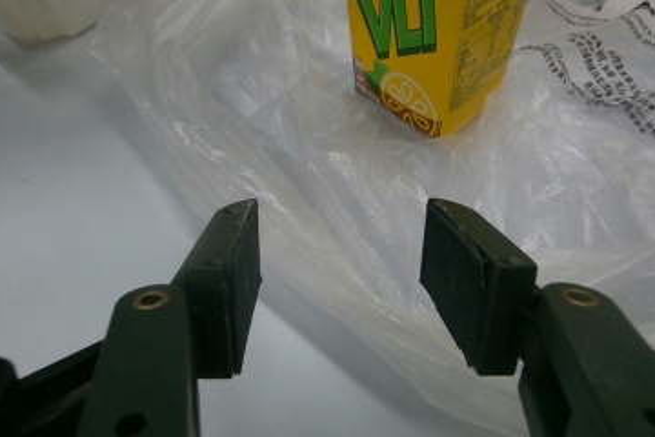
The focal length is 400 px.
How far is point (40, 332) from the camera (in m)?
0.176
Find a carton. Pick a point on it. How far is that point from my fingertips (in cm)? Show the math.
Where the fingertips would meet: at (350, 241), depth ~ 11.2 cm
Carton: at (430, 62), depth ~ 15.9 cm
Ahead = object depth - fingertip depth = 15.9 - 11.2 = 4.7 cm
Right of the fingertips ~ 3.6 cm
Down from the fingertips ~ -6.9 cm
Straight-line distance = sqrt(ahead**2 + right**2 + down**2) = sqrt(4.7**2 + 3.6**2 + (-6.9)**2) = 9.1 cm
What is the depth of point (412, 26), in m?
0.155
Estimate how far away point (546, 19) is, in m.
0.214
